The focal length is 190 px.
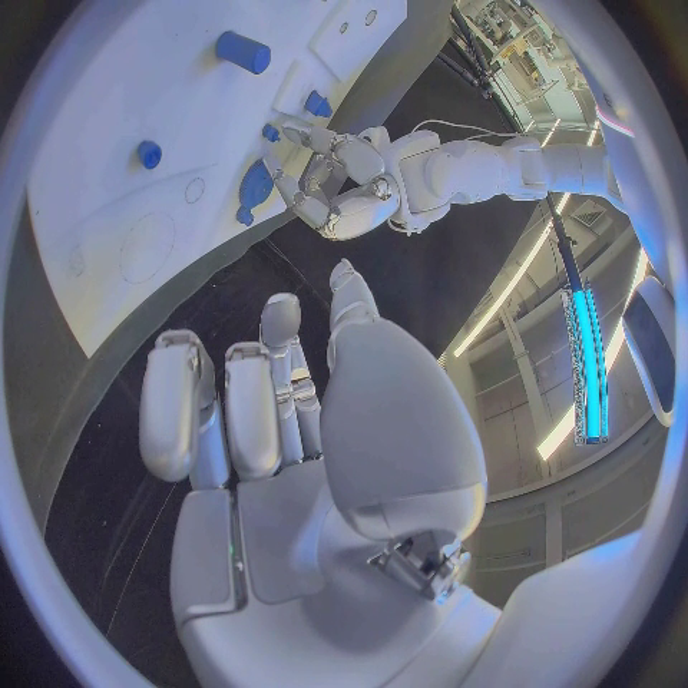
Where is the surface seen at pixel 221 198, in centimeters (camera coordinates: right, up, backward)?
(-15.6, 15.6, -20.6)

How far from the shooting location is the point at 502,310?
7.738ft

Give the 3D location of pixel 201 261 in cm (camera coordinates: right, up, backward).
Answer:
(-20.9, 10.0, -24.5)

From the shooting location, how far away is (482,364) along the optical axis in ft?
8.754

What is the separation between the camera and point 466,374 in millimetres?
2537

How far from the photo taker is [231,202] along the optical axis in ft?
0.758

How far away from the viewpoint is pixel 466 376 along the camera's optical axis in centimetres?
251.4

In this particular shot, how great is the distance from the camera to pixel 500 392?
7.249ft

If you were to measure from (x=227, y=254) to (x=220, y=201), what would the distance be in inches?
4.18

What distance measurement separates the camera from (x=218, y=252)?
0.276 m

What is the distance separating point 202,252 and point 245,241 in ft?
0.379

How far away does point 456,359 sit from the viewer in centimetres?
242.6

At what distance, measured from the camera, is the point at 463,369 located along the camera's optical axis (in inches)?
98.74

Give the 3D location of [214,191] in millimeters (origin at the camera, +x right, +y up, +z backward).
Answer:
(-154, 152, -186)
